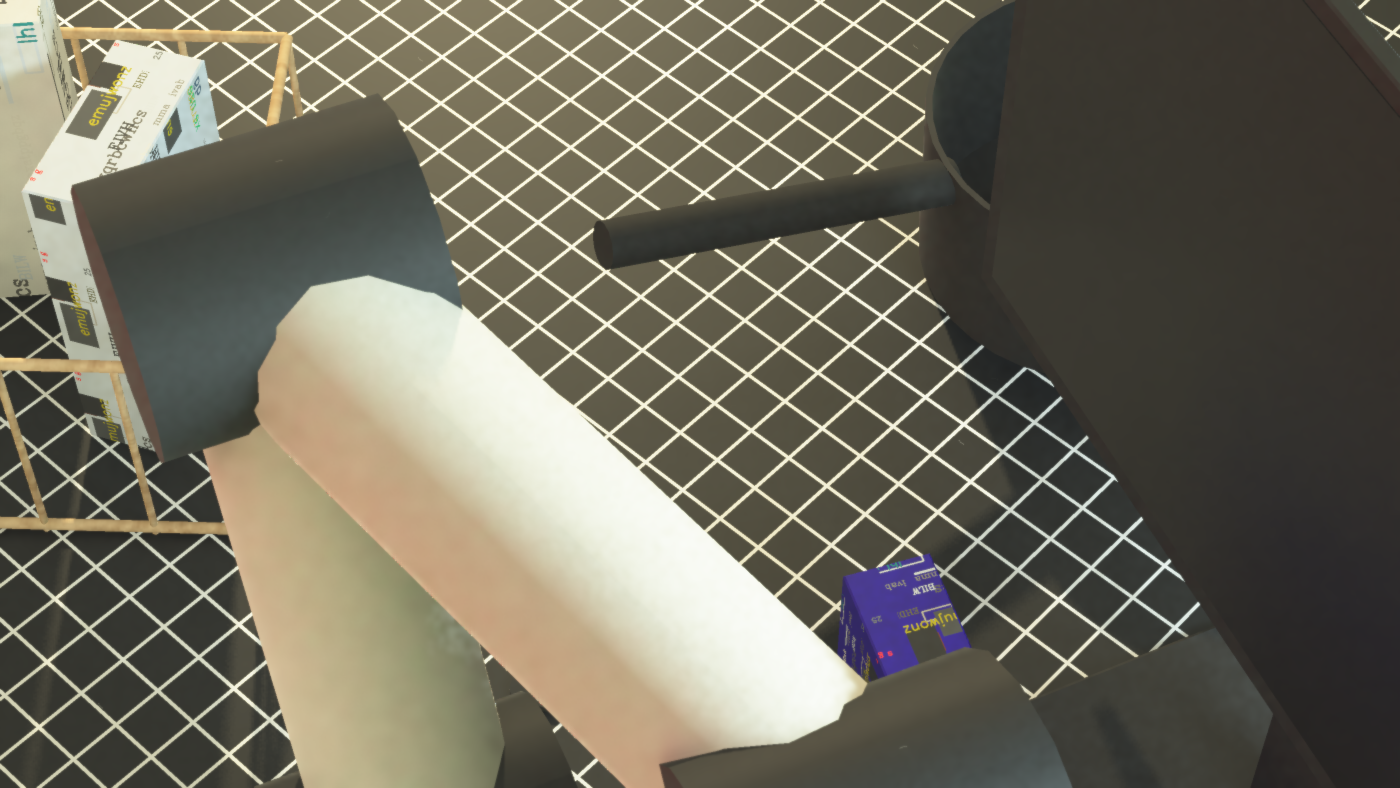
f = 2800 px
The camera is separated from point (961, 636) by 1.12 metres.
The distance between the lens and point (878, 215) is 1.25 metres.
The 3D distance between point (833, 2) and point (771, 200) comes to 0.26 metres.
